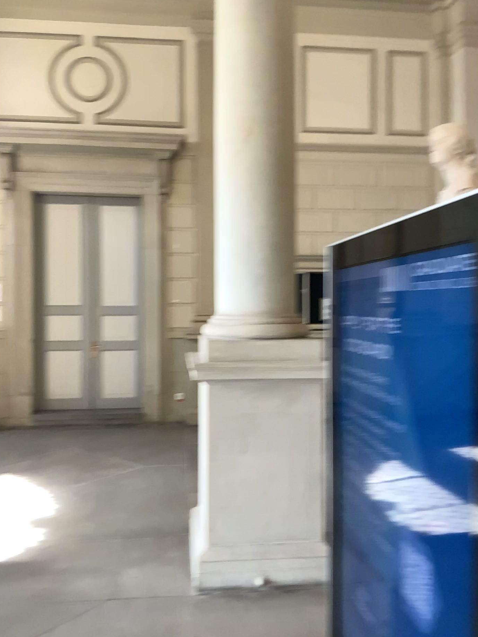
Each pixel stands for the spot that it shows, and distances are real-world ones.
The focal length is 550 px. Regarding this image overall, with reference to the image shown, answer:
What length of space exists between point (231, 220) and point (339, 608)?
2.50 meters

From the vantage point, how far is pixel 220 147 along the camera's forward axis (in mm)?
3415

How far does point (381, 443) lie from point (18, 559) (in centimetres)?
336

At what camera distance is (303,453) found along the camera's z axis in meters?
3.37

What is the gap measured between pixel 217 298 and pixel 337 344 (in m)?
2.21

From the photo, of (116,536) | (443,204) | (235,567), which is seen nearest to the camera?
(443,204)

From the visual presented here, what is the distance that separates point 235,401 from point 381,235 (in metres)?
2.41

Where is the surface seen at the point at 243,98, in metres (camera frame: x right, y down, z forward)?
(0.03, -1.36, 3.39)

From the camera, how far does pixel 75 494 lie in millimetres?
4754

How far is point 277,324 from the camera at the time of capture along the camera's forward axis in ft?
11.3

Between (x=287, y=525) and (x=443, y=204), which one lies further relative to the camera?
(x=287, y=525)

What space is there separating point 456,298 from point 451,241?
8cm

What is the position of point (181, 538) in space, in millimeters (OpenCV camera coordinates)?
(-408, 1569, 3966)

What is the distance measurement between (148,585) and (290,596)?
840mm

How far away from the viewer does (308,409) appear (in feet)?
11.0

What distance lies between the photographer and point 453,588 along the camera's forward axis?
80 centimetres

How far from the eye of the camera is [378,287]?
1046 millimetres

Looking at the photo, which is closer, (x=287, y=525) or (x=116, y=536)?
(x=287, y=525)

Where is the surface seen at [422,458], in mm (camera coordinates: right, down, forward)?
(290, 221, 879)

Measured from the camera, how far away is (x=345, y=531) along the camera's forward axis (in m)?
1.22

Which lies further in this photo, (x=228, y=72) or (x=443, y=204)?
(x=228, y=72)

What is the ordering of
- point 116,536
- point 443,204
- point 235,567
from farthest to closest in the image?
1. point 116,536
2. point 235,567
3. point 443,204

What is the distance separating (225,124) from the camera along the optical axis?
3390 mm
